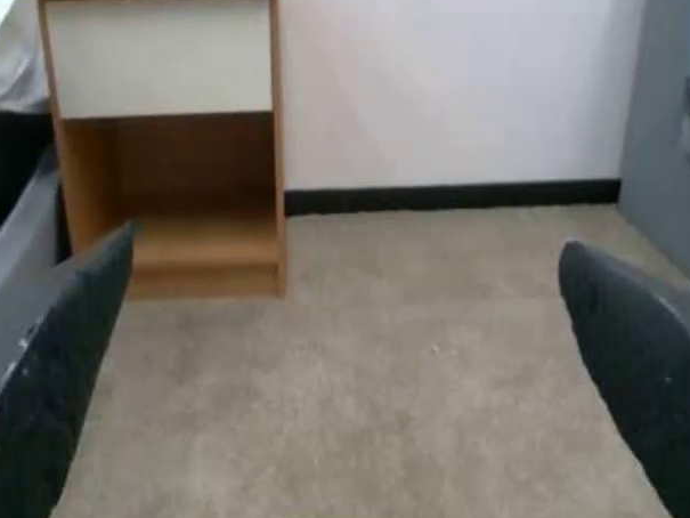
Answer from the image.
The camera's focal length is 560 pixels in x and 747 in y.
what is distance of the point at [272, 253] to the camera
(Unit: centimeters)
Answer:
roughly 105.1 cm
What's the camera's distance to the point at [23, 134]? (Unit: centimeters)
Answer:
roughly 89.5 cm
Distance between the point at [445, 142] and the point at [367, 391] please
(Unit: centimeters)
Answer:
roughly 63.4 cm
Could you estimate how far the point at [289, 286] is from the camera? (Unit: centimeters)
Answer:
roughly 108.7 cm
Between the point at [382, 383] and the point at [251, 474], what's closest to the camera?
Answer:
the point at [251, 474]
